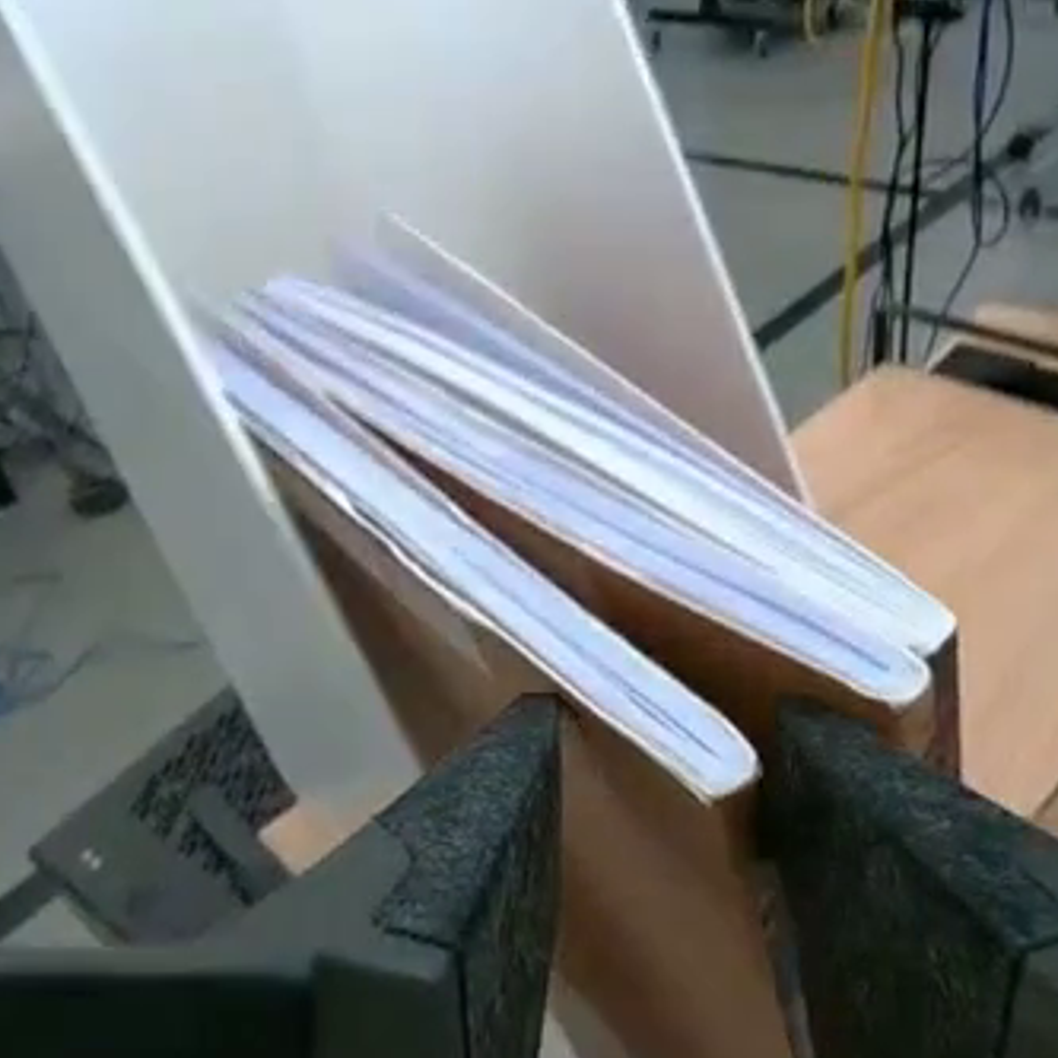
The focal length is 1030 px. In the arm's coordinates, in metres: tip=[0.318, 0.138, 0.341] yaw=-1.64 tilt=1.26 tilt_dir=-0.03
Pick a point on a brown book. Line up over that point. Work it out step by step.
Brown book: pixel (605, 668)
Going straight down, the gripper lands at: (675, 742)
Offset right in the image ~ -0.006 m
Offset up in the image ~ 0.003 m
Image right, in the arm's axes = (cos(yaw), sin(yaw)) = (cos(-1.64), sin(-1.64)) = (-0.069, -0.998)
Image up, in the arm's axes = (-sin(yaw), cos(yaw)) = (0.998, -0.069)
Move = offset right * image right + offset up * image up = -0.006 * (-0.069, -0.998) + 0.003 * (0.998, -0.069) = (0.003, 0.006) m
Target = tip + move = (0.318, 0.138) + (0.003, 0.006) = (0.321, 0.144) m
Length of the move = sqrt(0.003**2 + 0.006**2) = 0.007 m
Already lined up (within 0.02 m)? 0.007 < 0.02, so yes
